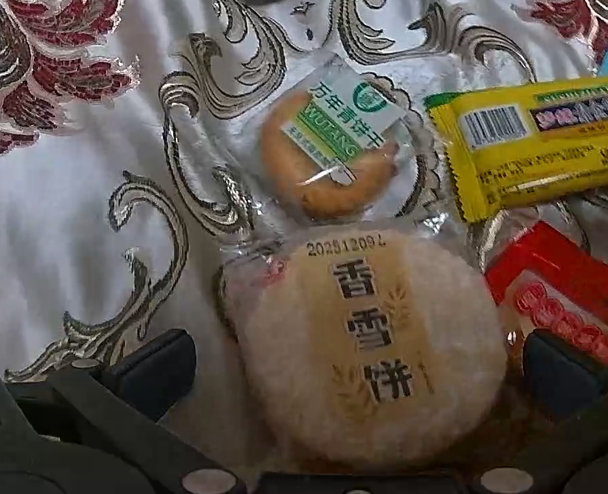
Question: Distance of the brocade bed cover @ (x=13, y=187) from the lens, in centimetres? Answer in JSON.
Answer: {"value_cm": 16.0}

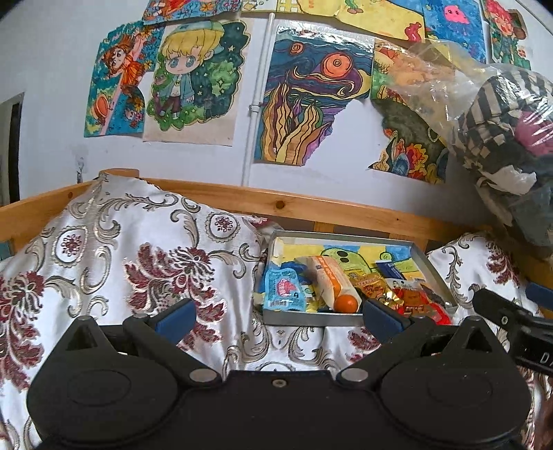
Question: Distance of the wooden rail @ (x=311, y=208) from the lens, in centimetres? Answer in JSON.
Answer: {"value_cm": 57.0}

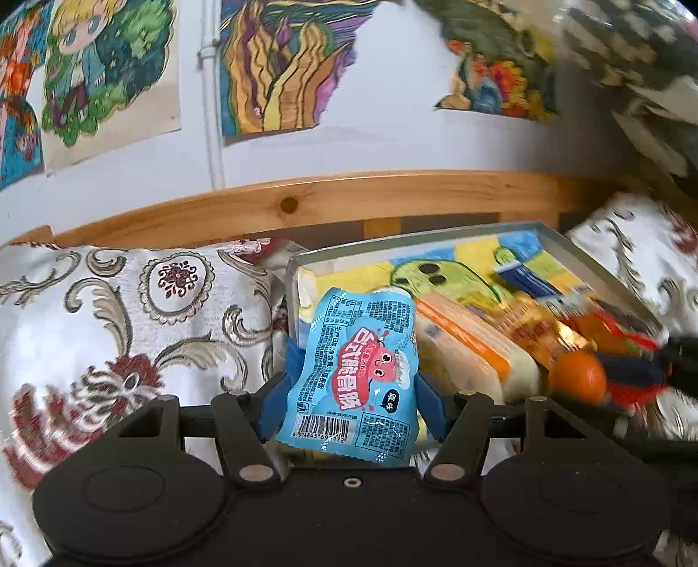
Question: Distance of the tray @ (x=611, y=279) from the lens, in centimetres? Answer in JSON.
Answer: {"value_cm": 28.3}

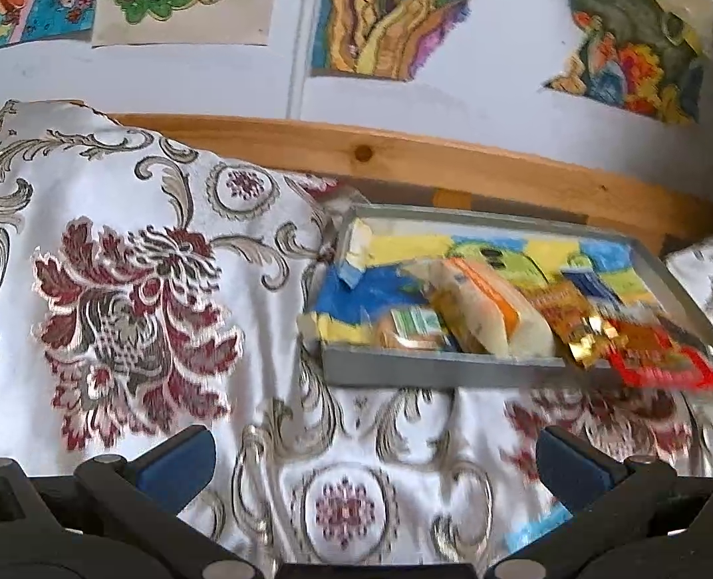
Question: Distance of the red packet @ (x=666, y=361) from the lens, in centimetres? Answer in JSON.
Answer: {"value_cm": 31.6}

